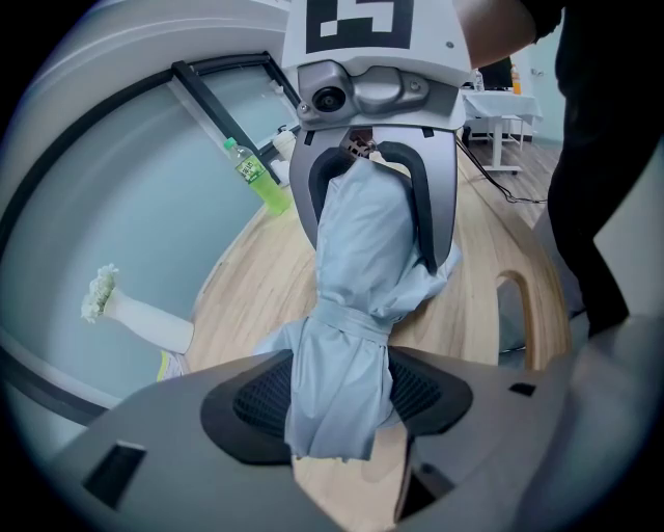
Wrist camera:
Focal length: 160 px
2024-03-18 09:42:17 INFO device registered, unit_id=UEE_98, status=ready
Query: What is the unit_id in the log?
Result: UEE_98
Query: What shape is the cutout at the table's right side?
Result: It is an arch-like opening with a rounded end.
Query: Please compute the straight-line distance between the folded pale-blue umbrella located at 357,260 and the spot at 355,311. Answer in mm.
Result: 37 mm
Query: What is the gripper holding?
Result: It is holding a bundle of pale blue fabric with a band around it.
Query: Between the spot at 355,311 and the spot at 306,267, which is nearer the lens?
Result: The spot at 355,311
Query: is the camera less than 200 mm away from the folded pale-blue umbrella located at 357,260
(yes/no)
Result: Yes
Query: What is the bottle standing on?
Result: A light wooden table
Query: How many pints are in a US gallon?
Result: 8 pints
